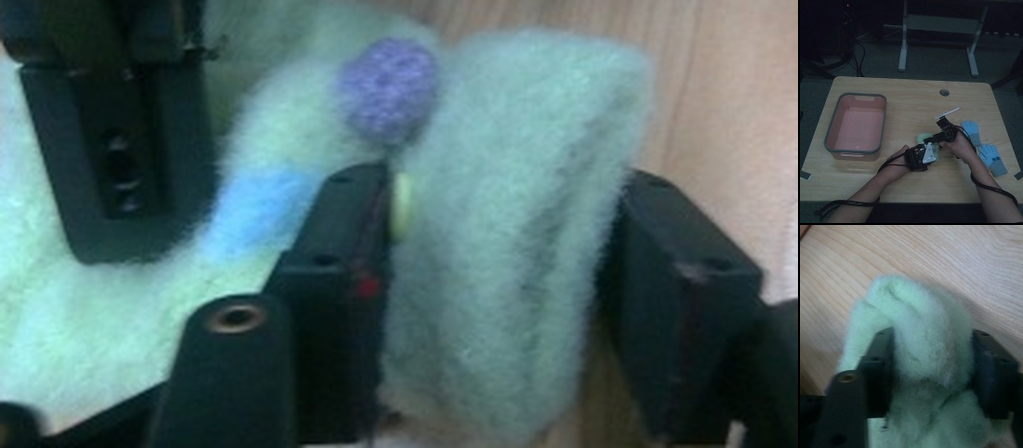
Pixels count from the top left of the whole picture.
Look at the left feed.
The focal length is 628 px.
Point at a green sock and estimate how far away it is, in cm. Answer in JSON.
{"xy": [504, 226], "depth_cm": 8.3}
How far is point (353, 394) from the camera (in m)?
0.07
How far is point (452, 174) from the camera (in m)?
0.09
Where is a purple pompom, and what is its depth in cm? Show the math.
Position in the image: (388, 93)
Endpoints: (351, 128), (429, 50)
Apparent span = √((429 − 351)² + (128 − 50)²) = 110 px
Actual span ≈ 1.7 cm
Depth = focal length × actual span ÷ apparent span = 628 × 1.7 ÷ 110 = 9.7 cm
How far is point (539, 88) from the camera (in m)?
0.09
